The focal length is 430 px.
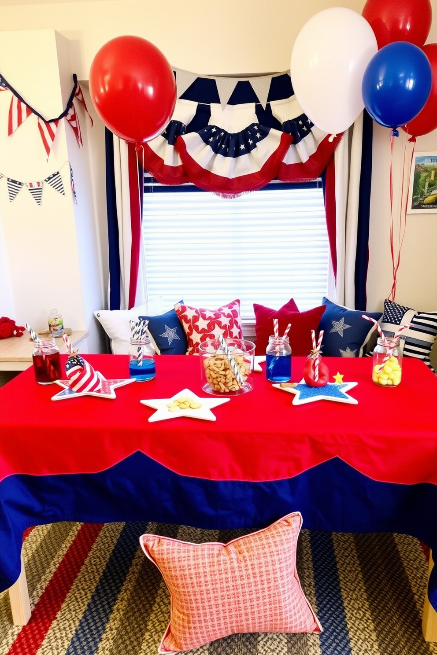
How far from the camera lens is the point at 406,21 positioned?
1.91 metres

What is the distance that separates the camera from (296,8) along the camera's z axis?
250cm

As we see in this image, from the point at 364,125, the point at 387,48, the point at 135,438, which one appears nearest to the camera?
the point at 135,438

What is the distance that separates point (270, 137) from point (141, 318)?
1.39m

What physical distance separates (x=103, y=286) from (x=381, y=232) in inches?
77.3

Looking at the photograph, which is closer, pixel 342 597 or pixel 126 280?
pixel 342 597

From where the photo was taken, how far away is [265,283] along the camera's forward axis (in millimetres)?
3100

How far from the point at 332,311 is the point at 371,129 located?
1.14 m

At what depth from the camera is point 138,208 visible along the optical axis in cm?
287

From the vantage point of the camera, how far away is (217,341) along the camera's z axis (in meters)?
1.63

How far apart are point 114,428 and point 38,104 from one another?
6.94 feet

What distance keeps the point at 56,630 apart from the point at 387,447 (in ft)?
4.17

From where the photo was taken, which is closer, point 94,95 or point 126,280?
point 94,95

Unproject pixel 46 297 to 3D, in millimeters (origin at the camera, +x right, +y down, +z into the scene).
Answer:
(-1123, -195, 2805)

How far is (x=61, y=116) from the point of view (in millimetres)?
2510

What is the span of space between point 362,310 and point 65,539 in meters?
2.19

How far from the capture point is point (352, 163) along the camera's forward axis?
2.66m

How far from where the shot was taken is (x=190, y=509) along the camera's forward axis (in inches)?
55.7

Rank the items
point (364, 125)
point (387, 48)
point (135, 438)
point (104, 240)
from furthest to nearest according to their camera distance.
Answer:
1. point (104, 240)
2. point (364, 125)
3. point (387, 48)
4. point (135, 438)

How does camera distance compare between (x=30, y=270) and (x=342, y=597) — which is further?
(x=30, y=270)

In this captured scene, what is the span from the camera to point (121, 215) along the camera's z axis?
2.90 meters

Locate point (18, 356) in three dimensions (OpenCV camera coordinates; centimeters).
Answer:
(-109, 16, 233)

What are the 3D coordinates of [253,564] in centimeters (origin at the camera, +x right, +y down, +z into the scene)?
(11, 73, 133)
